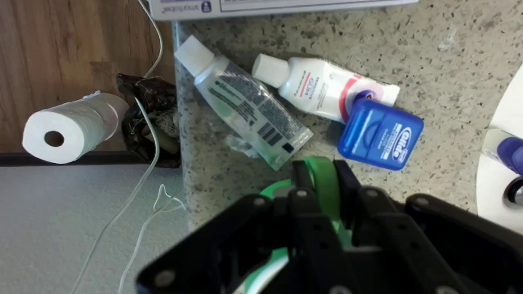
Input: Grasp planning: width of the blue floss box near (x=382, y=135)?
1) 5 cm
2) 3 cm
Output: 1
